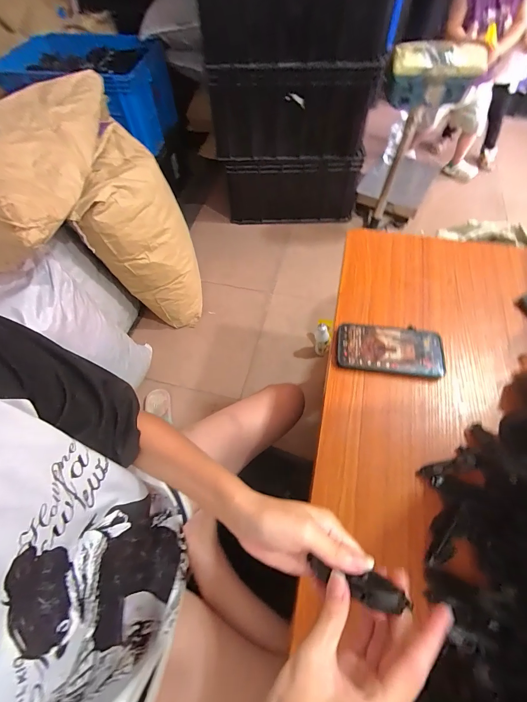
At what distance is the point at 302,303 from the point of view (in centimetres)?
135.7

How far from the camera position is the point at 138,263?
105.9 cm

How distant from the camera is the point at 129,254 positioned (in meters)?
1.008

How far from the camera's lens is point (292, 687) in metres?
0.206

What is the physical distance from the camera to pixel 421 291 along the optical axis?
572 mm

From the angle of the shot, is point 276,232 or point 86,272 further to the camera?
point 276,232

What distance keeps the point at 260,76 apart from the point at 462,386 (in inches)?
49.19

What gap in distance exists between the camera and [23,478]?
9.26 inches

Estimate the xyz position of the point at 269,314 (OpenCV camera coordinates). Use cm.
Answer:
(2.7, -15.3, 134.4)

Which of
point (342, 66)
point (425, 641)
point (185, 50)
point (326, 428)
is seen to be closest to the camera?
point (425, 641)

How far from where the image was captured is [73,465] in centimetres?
28.5

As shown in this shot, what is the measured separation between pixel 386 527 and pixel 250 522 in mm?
214

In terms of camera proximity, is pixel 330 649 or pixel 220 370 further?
pixel 220 370

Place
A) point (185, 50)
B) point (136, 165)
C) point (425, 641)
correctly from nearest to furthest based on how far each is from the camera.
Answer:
point (425, 641) < point (136, 165) < point (185, 50)

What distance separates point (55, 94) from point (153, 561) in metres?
1.247

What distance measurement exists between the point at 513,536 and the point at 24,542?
48.0cm

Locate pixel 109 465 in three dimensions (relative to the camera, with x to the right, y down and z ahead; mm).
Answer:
(-156, 116, 321)

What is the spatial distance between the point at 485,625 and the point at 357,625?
7.09 inches

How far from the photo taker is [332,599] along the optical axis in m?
0.232

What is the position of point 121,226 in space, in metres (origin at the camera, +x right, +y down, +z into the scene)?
(-0.424, -0.372, 0.950)

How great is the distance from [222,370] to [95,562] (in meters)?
0.899

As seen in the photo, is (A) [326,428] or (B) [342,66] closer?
(A) [326,428]

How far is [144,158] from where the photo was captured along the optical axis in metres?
1.038
